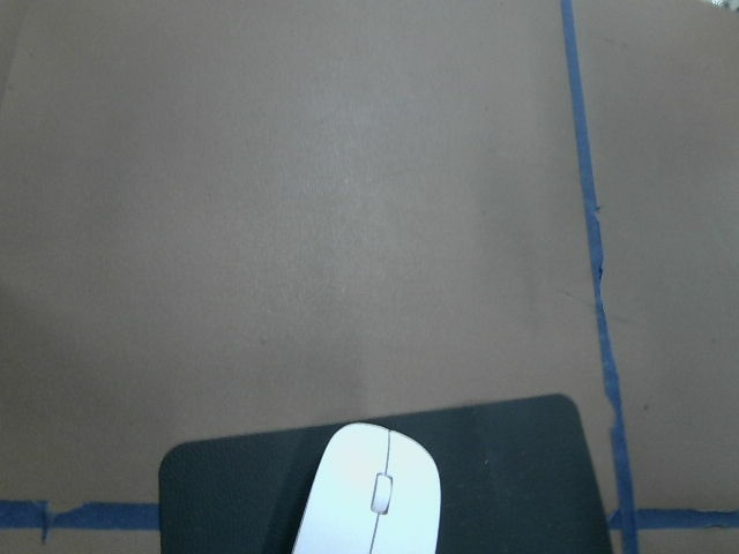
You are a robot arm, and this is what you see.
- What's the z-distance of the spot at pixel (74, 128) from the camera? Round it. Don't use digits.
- ten inches
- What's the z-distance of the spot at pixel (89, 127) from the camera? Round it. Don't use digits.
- ten inches
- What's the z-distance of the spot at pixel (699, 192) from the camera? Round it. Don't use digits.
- fifteen inches
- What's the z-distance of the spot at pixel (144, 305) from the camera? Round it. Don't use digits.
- nine inches
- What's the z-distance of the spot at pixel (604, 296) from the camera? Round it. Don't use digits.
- thirteen inches
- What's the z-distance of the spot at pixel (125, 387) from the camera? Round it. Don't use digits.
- nine inches
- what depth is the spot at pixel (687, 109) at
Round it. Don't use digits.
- sixteen inches
